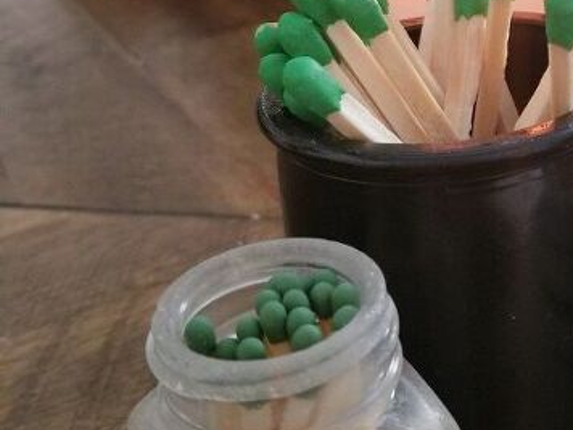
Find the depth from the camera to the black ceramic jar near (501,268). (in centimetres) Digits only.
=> 31.7
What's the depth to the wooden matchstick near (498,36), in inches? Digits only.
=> 12.9
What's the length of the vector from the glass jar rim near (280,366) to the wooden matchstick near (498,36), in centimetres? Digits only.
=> 8.4
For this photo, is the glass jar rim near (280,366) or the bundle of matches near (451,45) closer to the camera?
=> glass jar rim
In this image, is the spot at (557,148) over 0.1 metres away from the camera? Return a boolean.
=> True
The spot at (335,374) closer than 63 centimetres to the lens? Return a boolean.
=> True
